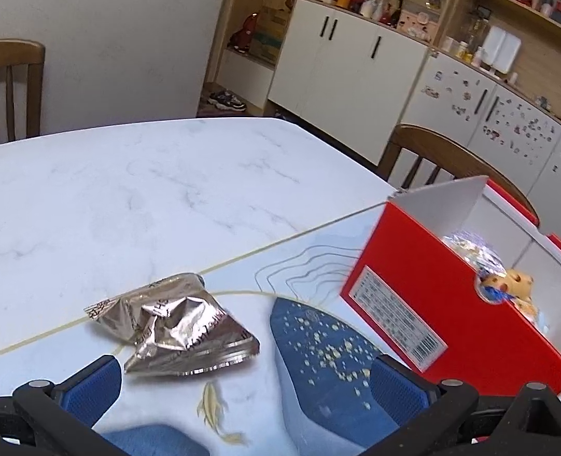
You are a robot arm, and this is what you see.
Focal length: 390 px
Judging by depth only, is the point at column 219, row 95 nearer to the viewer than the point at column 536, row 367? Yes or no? No
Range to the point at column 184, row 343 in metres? Approximately 0.2 m.
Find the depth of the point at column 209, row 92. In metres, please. Looks like 2.9 m.
